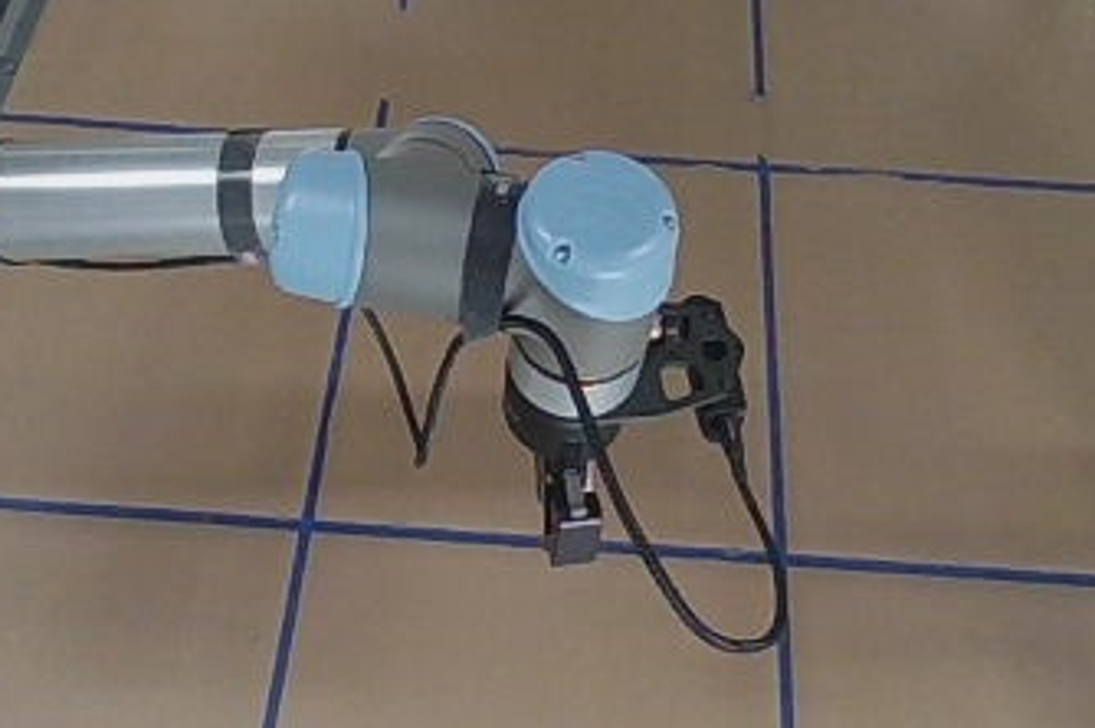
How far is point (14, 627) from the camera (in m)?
0.976
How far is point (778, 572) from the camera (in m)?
1.000
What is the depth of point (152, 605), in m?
0.985
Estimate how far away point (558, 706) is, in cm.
94.0
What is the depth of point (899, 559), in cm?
100.6
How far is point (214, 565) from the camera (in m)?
1.003
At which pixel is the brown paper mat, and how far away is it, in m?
(257, 654), 0.965 m
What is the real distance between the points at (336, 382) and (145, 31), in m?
0.497
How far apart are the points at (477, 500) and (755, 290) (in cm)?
33.4
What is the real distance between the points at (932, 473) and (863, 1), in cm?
55.9
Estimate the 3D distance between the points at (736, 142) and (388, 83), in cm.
37.5
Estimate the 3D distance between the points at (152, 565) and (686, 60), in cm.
73.1
